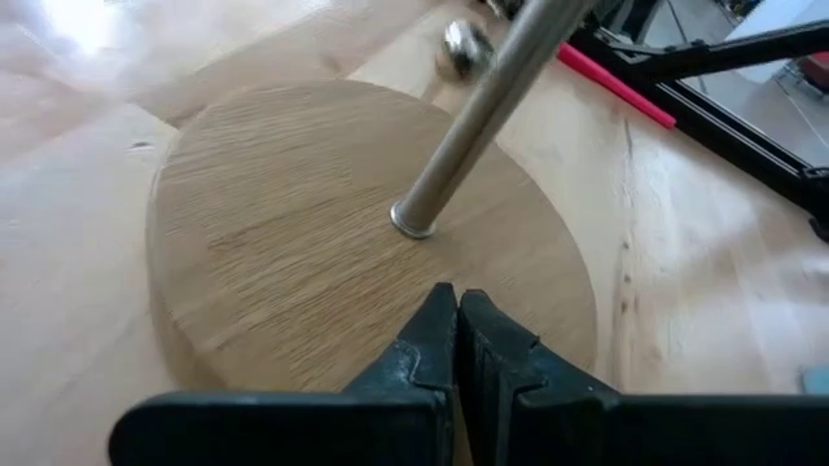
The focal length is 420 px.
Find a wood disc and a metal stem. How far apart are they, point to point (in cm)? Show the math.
Wood disc: at (292, 280), depth ~ 10.1 cm
Metal stem: at (409, 211), depth ~ 11.9 cm
Gap in the image plane ~ 3.3 cm
Depth gap = 11.9 - 10.1 = 1.8 cm
Total distance = sqrt(gap in the image plane**2 + depth gap**2) = sqrt(3.3**2 + 1.8**2) = 3.8 cm
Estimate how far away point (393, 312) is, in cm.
10.6
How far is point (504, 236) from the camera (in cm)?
13.5
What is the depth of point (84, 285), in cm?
8.6
